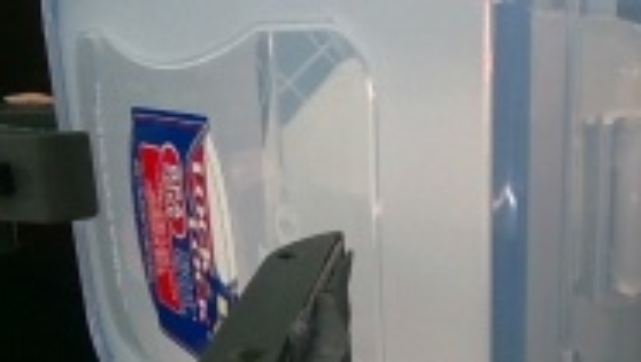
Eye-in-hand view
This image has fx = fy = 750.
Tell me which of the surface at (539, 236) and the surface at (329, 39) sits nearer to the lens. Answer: The surface at (539, 236), by the look of it.
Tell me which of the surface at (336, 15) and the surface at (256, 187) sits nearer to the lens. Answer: The surface at (336, 15), by the look of it.
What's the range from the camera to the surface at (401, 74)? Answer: That's 3.7 inches.
